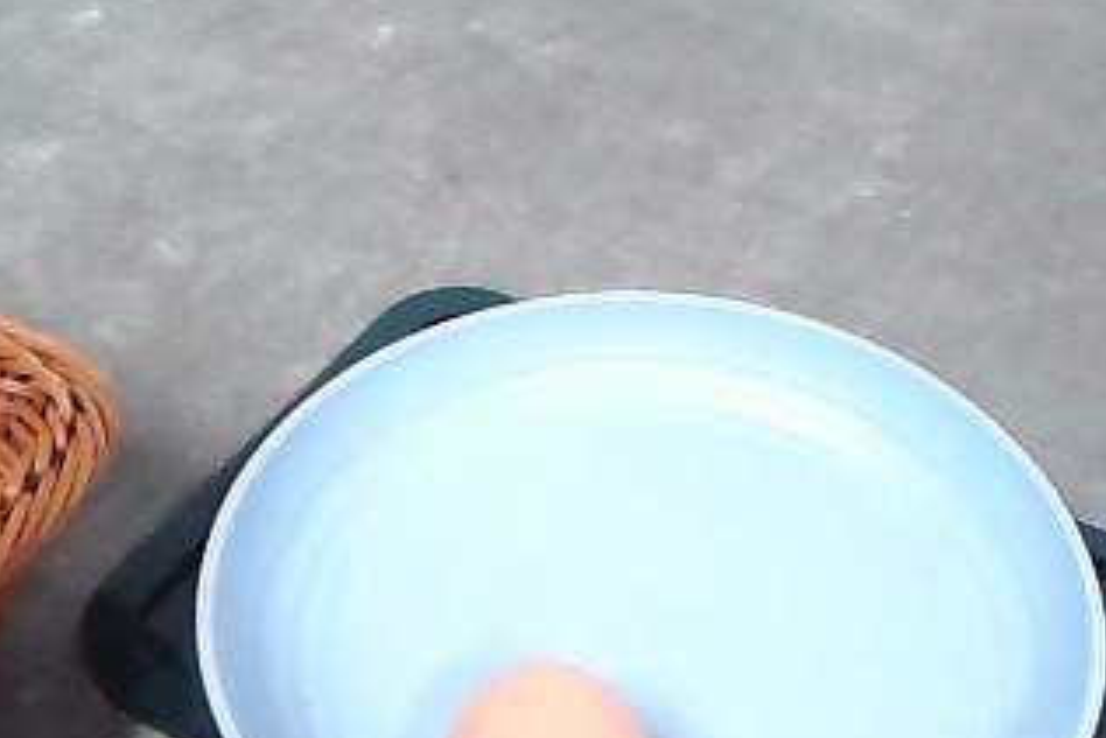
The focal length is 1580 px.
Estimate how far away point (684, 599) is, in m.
0.38
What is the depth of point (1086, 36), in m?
0.57
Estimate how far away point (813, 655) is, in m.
0.37
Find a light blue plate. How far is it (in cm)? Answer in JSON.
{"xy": [708, 498], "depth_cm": 39.9}
